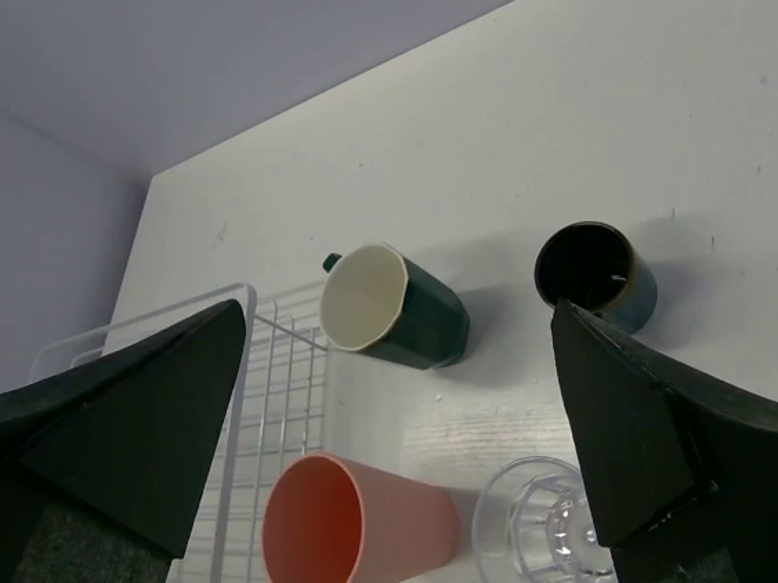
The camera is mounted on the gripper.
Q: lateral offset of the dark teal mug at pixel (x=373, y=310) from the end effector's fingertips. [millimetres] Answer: left 28 millimetres
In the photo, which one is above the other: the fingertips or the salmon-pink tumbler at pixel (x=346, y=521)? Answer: the fingertips
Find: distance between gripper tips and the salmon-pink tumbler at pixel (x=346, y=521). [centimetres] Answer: approximately 29 centimetres
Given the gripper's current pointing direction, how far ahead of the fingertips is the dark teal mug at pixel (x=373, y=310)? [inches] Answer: approximately 6 inches
